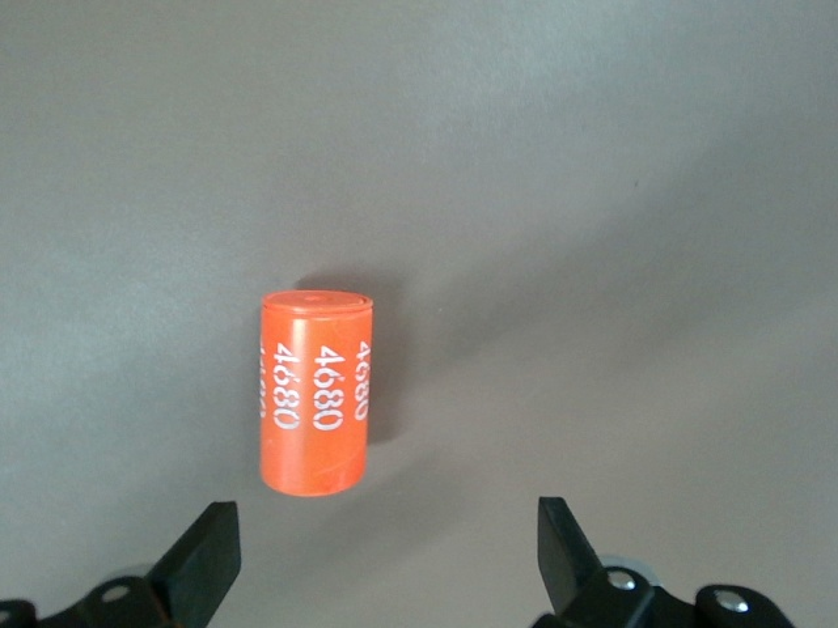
How far forward, along the gripper's axis, is the orange cylinder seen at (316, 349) from the tips of the jaws, in centimetres? Answer in a sentence. Counting only the direction the gripper points, the orange cylinder is ahead of the jaw tips by 3.7 centimeters.
How big is the sideways gap from the hand to the orange cylinder, and which way, in centimetres? Answer in a sentence. Measured left/right from the fingertips, the orange cylinder sits 3.1 centimeters to the left.
Looking at the wrist camera feed, what's the up/down separation between the orange cylinder and the gripper's pointing line, in centimetres? Answer in a sentence. On the wrist cam picture, the orange cylinder is away from where the fingers aim, vertically, by 4.7 centimeters up.
